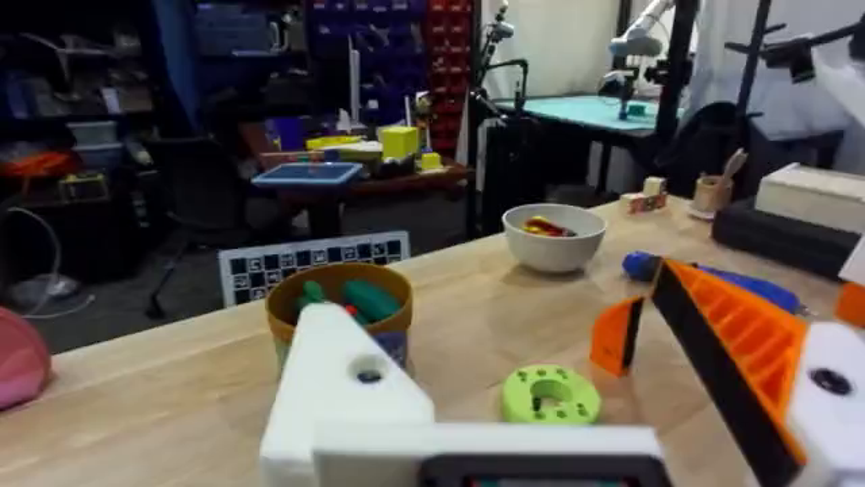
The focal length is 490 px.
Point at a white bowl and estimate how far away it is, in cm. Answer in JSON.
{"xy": [550, 254], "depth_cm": 68.0}
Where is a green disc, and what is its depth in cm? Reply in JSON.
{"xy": [550, 397], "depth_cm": 47.1}
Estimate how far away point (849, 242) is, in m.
0.680
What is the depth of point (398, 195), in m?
4.267
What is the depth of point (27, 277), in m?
2.767
